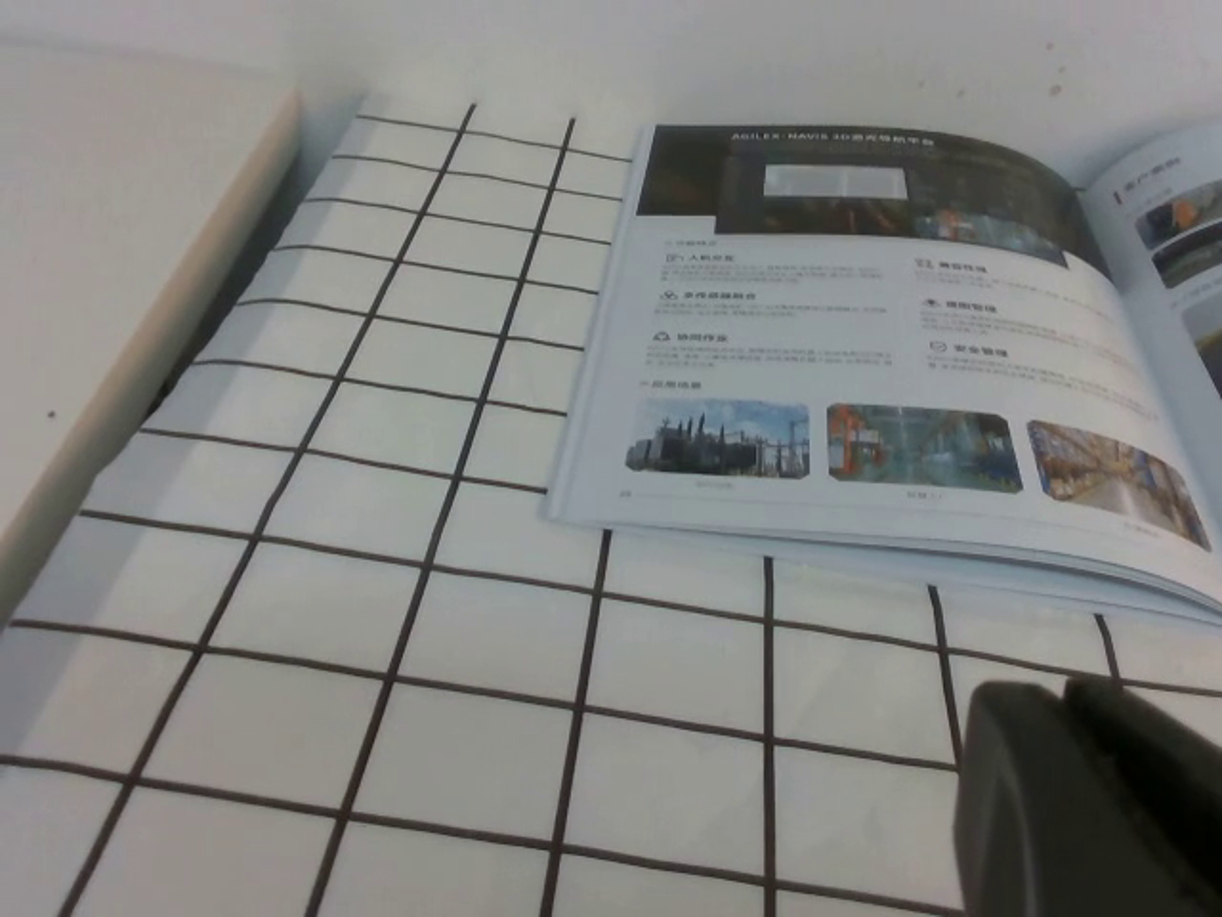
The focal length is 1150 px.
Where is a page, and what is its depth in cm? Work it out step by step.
Pixel: (863, 339)
Edges: (600, 309), (1146, 373)
Apparent span = sqrt((1146 - 600)^2 + (373 - 309)^2) = 550 px
True span: about 19.8 cm
Depth = focal length * true span / apparent span = 1150 * 19.8 / 550 = 41.4 cm
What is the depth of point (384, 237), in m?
0.445
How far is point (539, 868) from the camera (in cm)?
25.5
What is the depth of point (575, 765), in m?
0.275
